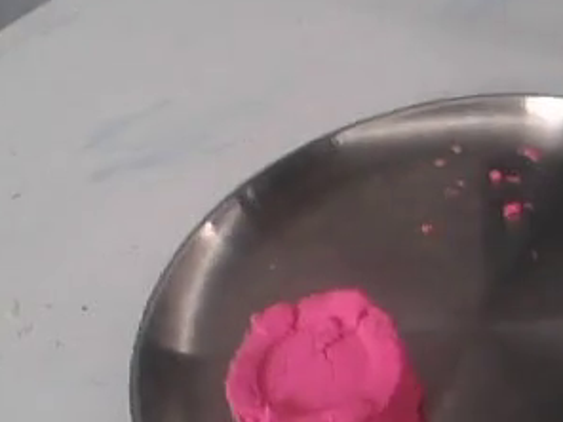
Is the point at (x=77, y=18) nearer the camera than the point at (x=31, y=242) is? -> No.
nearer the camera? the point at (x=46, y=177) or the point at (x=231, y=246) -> The point at (x=231, y=246).
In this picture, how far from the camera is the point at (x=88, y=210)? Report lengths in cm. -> 48 centimeters.
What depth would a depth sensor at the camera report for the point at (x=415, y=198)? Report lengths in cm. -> 42 centimeters.
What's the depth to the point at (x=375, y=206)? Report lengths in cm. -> 42 centimeters.
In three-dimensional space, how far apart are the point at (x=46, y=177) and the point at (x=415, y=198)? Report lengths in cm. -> 20 centimeters.
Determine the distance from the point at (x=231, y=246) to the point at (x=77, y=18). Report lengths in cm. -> 29 centimeters.
